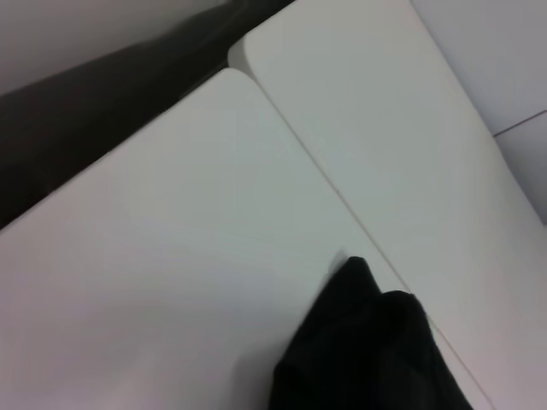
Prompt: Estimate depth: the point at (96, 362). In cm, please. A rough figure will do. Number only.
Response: 19

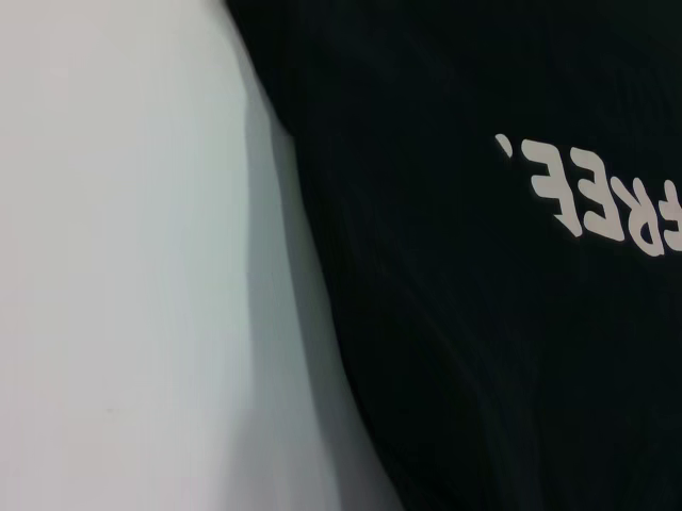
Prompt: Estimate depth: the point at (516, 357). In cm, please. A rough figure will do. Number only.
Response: 25

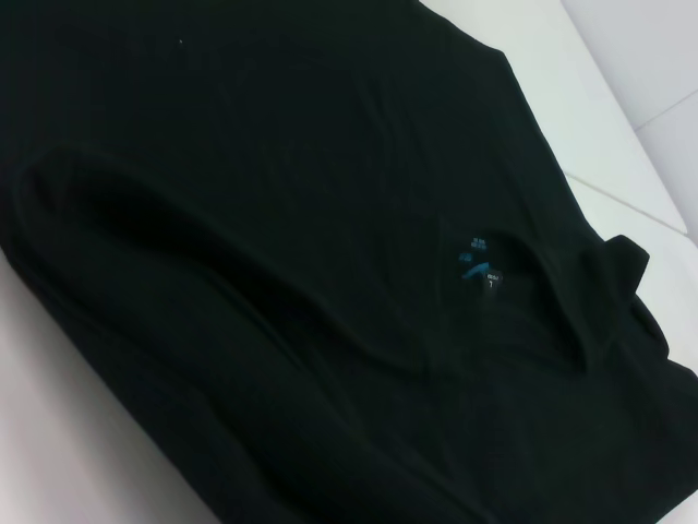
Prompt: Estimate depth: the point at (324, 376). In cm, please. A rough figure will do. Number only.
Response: 25

